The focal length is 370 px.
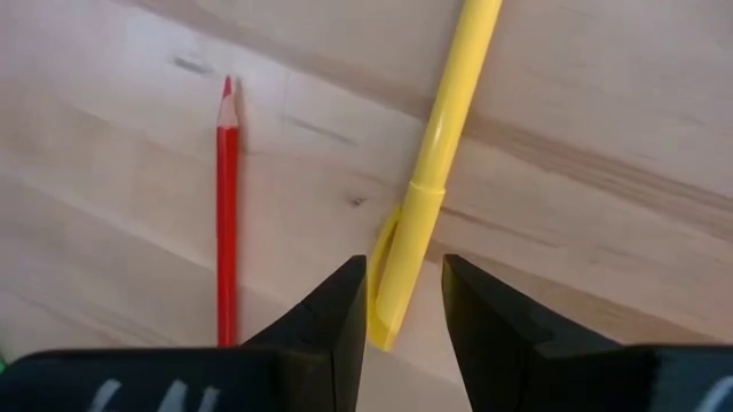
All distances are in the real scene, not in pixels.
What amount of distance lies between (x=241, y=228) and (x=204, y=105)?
0.153ft

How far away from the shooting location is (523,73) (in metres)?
0.104

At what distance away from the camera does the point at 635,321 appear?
11.9 centimetres

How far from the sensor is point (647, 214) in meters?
0.108

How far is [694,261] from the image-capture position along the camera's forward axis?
0.358 feet

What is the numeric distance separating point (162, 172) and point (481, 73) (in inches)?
4.81

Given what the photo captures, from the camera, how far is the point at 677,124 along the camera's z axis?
0.099 meters

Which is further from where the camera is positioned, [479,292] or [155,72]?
[155,72]

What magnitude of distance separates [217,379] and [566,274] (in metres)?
0.115

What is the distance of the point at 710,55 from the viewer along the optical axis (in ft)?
0.306

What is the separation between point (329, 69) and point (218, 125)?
0.045 m

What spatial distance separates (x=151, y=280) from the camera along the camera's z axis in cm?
16.4

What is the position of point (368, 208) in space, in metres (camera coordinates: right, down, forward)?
(-0.001, 0.001, 0.128)

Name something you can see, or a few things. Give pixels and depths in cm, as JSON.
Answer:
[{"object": "yellow pen", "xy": [426, 196], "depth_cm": 11.6}, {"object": "red pencil", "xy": [227, 218], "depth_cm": 13.8}]

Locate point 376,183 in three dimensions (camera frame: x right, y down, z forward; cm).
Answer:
(0.1, -0.8, 12.5)

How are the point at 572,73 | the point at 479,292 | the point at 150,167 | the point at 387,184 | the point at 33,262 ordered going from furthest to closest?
the point at 33,262, the point at 150,167, the point at 387,184, the point at 572,73, the point at 479,292

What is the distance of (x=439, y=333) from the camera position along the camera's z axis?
0.452ft

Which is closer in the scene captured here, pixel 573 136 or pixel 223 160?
pixel 573 136
